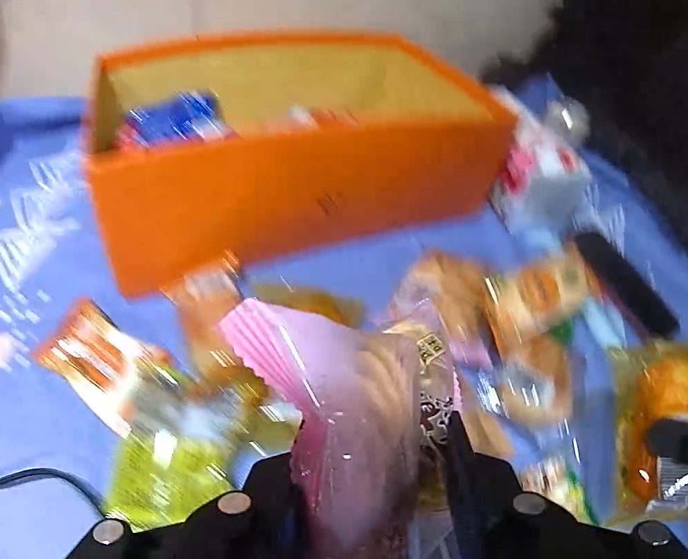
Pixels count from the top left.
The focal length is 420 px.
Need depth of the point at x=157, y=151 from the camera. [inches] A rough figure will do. I'd say 8 inches.
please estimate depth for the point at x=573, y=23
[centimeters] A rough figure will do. Maybe 45 centimeters.
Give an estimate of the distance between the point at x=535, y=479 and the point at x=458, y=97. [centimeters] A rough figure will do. ~36 centimeters
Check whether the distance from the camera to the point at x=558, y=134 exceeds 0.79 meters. No
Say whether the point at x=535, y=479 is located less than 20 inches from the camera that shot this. Yes
